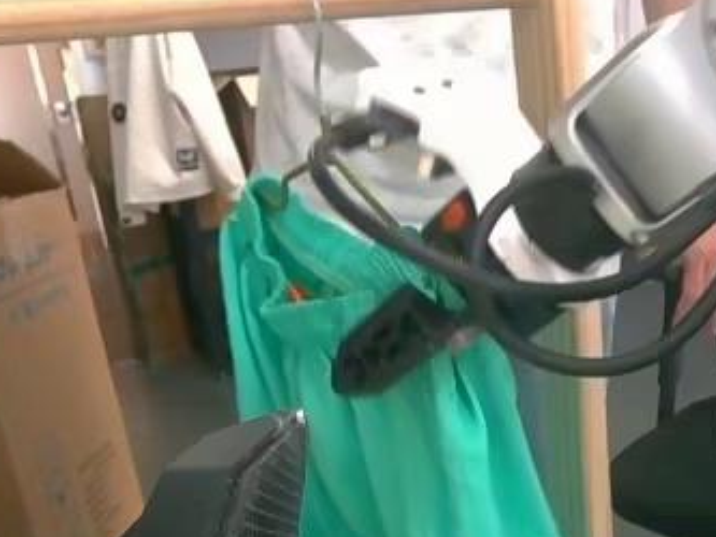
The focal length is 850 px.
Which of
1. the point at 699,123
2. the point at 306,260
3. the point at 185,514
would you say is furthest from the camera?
the point at 306,260

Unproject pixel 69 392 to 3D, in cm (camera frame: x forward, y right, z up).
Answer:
(101.5, -33.4, -14.7)

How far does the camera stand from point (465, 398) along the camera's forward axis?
33.2 centimetres

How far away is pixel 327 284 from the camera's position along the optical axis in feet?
1.22

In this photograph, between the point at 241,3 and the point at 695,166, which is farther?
the point at 241,3

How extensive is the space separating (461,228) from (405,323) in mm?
40

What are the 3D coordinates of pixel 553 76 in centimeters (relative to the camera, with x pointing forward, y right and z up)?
(45.1, 10.3, 10.1)

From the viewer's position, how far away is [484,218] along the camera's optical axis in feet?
0.95

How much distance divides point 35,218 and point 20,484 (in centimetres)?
29.6

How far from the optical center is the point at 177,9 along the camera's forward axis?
394mm

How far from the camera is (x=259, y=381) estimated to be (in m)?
0.41

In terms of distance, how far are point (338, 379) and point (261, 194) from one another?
0.11 m

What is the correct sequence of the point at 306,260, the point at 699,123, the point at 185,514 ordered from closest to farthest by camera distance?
the point at 185,514
the point at 699,123
the point at 306,260

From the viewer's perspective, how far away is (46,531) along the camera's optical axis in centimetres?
94.5

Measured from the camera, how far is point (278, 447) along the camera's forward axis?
0.298ft

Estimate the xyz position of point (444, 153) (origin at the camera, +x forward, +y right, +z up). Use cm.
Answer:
(31.2, 3.1, 4.1)

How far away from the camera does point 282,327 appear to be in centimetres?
38.4

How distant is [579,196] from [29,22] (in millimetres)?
244

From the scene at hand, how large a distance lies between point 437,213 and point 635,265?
0.08 metres

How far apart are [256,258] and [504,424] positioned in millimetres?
145

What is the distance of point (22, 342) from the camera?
3.134ft
